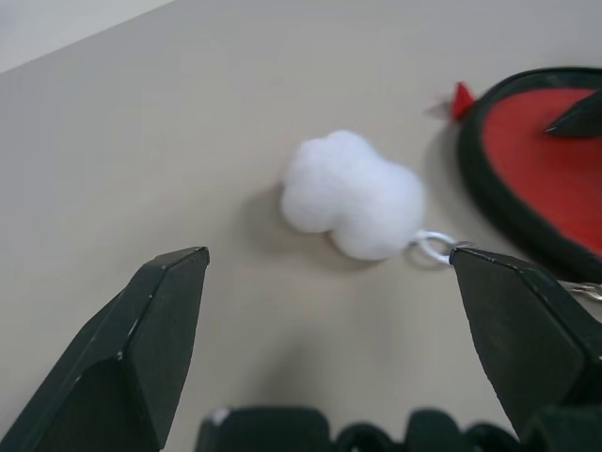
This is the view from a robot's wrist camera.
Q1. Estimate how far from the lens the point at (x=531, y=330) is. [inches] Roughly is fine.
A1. 3 inches

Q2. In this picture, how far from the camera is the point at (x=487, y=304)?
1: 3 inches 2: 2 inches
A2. 1: 3 inches

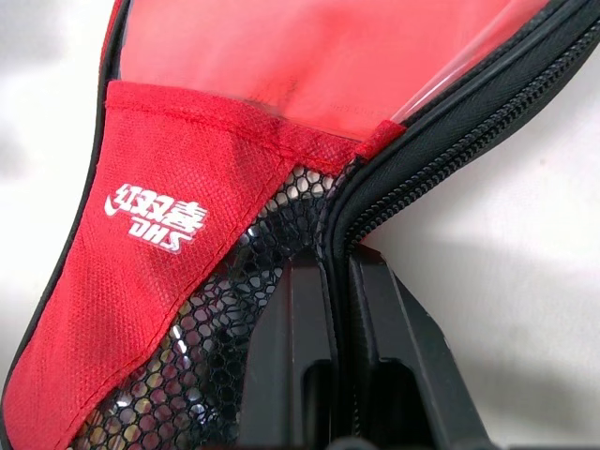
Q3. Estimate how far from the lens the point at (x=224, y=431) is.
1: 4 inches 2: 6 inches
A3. 1: 4 inches

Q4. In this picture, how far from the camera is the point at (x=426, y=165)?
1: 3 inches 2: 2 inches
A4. 1: 3 inches

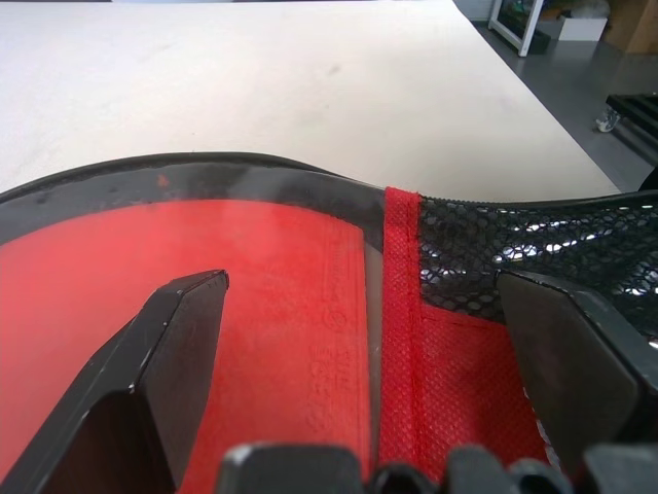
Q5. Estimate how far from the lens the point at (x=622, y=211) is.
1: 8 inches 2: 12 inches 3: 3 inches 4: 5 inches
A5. 4: 5 inches

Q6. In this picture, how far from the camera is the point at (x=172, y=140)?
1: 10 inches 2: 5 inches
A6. 1: 10 inches

